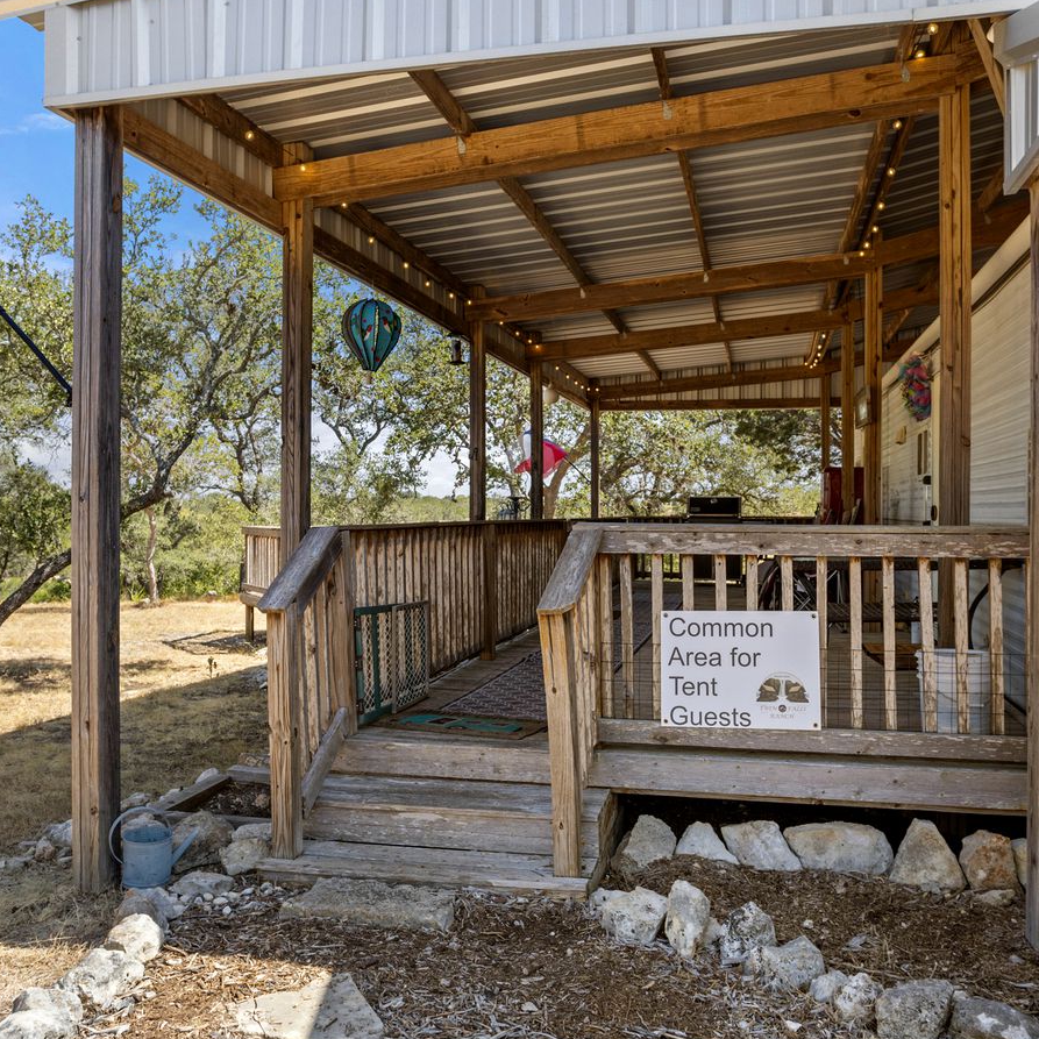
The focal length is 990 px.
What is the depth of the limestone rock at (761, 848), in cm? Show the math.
Edges: (720, 829), (802, 868)
Physical size ≈ 37.4 cm
Size in the image = √((802 - 720)² + (868 - 829)²) = 91 px
Distance = focal length × physical size / size in the image = 990 × 37.4 / 91 = 406.9 cm
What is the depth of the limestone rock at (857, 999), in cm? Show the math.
Edges: (865, 973), (849, 1024)
Physical size ≈ 16.0 cm
Size in the image = √((865 - 849)² + (1024 - 973)²) = 53 px
Distance = focal length × physical size / size in the image = 990 × 16.0 / 53 = 298.9 cm
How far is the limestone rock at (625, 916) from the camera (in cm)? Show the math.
Edges: (591, 903), (668, 903)
Physical size ≈ 27.3 cm
Size in the image = 668 - 591 = 77 px
Distance = focal length × physical size / size in the image = 990 × 27.3 / 77 = 351.0 cm
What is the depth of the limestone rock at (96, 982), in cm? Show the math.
Edges: (127, 953), (81, 999)
Physical size ≈ 20.7 cm
Size in the image = √((127 - 81)² + (999 - 953)²) = 65 px
Distance = focal length × physical size / size in the image = 990 × 20.7 / 65 = 315.3 cm
